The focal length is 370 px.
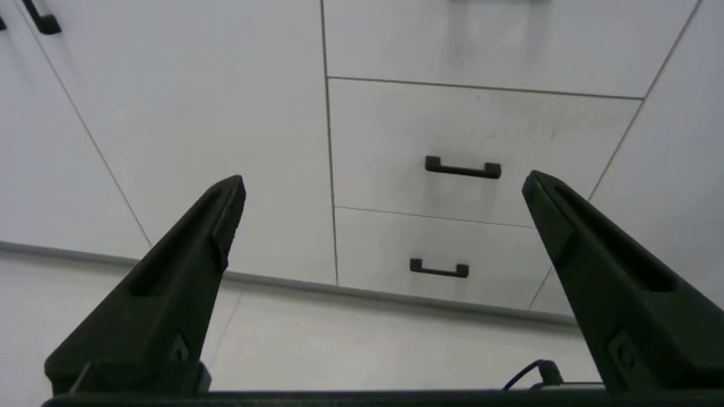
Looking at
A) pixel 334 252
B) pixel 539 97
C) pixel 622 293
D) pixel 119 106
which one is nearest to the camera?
pixel 622 293

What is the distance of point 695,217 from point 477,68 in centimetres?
38.0

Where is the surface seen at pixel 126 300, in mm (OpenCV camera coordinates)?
(-50, 19, 78)

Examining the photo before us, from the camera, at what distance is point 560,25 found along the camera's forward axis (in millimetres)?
382

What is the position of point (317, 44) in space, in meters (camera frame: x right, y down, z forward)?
(-0.053, -0.192, 0.431)

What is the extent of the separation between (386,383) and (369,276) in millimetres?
200

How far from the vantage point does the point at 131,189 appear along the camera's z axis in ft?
2.083

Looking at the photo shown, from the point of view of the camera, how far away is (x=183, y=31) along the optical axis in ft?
1.458

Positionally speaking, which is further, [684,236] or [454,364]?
[454,364]

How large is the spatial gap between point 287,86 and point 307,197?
178 millimetres

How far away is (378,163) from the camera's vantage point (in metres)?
0.524

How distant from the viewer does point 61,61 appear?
50.1cm

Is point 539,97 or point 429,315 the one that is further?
point 429,315

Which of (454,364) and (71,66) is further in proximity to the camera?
(454,364)

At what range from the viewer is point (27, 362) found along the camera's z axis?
720 millimetres

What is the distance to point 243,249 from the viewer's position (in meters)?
0.687

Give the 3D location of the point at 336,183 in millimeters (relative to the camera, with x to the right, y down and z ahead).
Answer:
(-39, -39, 557)

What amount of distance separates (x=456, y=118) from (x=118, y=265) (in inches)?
32.69

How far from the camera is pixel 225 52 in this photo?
17.87 inches

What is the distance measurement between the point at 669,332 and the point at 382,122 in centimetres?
43.3

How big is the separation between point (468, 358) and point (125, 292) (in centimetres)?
73.7

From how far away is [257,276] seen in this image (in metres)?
0.789

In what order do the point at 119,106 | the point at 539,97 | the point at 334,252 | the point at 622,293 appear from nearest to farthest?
the point at 622,293, the point at 539,97, the point at 119,106, the point at 334,252
